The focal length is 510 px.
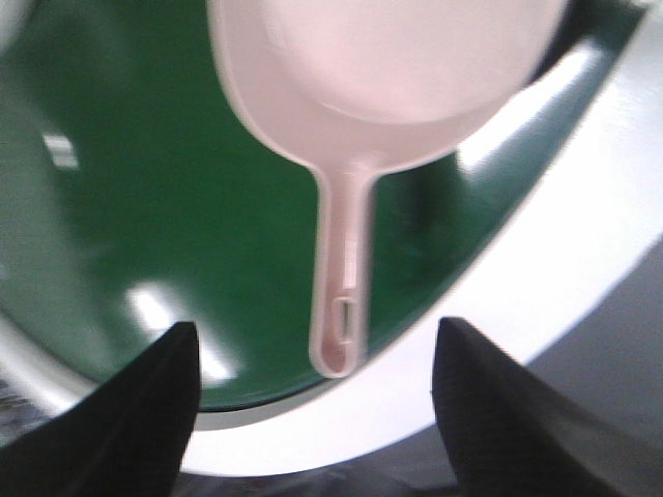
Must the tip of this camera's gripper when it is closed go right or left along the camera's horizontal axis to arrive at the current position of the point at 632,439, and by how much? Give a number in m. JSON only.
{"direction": "right", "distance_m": 0.043}

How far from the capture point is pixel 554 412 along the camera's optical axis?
0.079 m

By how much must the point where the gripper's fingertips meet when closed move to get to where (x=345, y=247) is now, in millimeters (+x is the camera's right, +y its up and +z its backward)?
(17, 18, -178)

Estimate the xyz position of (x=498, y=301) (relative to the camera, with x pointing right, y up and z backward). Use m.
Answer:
(0.107, -0.043, -0.301)

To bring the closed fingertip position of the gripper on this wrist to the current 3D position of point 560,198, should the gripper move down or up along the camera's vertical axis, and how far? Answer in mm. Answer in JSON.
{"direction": "up", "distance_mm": 45}

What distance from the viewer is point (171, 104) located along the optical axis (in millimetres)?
460

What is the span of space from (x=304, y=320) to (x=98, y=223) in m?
0.313

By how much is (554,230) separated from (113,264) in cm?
53.6

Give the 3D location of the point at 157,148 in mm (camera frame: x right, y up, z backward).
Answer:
(-153, 77, -497)

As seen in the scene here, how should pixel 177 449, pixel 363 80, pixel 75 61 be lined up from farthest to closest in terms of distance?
1. pixel 75 61
2. pixel 363 80
3. pixel 177 449

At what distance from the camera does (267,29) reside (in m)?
0.358

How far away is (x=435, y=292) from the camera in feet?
1.163

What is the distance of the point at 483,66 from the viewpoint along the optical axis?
0.932 feet

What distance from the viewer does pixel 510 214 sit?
29.8 centimetres

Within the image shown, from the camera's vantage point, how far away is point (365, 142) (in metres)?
0.319

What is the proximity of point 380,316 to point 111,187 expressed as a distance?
0.351m

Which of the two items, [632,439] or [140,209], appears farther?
[140,209]

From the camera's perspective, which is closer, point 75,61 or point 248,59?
point 248,59

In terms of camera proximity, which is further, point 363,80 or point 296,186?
point 296,186

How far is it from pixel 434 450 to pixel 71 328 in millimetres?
635

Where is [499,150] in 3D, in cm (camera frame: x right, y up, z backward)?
(10.6, 4.5, -29.7)

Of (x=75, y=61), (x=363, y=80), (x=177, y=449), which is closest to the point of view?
(x=177, y=449)

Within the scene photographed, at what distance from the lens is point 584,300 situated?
26.9cm

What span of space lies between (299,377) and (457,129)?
321 millimetres

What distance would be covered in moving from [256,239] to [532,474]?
39.9 centimetres

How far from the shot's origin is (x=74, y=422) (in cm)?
7.6

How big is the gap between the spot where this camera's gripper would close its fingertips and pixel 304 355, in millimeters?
378
